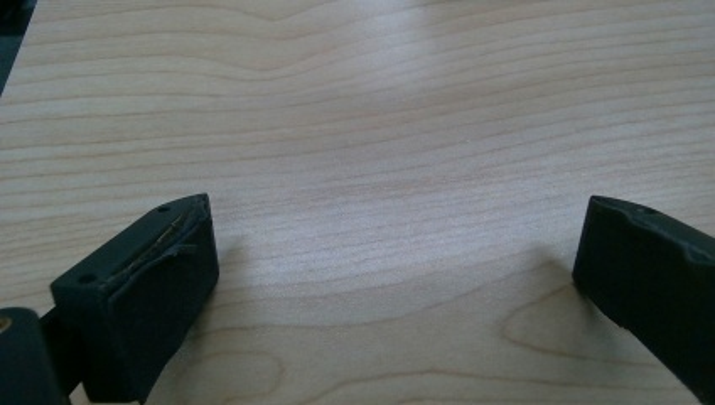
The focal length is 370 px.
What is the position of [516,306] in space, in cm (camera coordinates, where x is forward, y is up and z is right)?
(9.2, -2.6, 4.0)

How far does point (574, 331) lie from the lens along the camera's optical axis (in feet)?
0.294

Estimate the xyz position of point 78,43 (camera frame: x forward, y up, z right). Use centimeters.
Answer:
(13.0, 5.7, -10.0)

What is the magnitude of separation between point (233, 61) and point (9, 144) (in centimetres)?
7.3

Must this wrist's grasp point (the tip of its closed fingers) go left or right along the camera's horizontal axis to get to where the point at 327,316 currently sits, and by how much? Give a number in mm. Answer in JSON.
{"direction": "left", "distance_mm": 17}

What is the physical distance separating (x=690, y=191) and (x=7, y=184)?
19.9 centimetres

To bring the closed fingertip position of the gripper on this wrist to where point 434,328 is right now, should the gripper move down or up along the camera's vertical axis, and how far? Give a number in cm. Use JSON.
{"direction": "down", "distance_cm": 2.9}

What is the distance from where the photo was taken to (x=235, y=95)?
0.120 m

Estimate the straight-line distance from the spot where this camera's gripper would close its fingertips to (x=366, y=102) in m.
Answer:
0.036

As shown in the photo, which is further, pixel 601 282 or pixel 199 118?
pixel 199 118

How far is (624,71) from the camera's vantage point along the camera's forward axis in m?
0.123

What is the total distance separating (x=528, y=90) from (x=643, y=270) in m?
0.073

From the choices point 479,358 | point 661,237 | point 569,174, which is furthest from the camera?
point 569,174

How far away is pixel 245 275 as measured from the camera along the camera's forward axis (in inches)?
3.80

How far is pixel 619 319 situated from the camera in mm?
73

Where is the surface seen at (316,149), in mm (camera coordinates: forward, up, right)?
(112, 16, -13)

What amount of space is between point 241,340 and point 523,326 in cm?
7.0

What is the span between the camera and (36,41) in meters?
0.131

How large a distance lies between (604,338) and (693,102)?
8.7 cm

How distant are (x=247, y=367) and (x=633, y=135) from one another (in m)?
0.130

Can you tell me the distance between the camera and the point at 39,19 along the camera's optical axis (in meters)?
0.136

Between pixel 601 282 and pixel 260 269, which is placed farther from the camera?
pixel 260 269

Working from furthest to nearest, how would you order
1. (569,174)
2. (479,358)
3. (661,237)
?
1. (569,174)
2. (479,358)
3. (661,237)

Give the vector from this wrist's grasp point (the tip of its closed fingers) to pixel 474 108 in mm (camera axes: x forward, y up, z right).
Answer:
(6, 32, 28)

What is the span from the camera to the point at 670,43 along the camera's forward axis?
128 millimetres

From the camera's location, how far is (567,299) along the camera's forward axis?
0.093m

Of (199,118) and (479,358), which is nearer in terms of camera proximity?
(479,358)
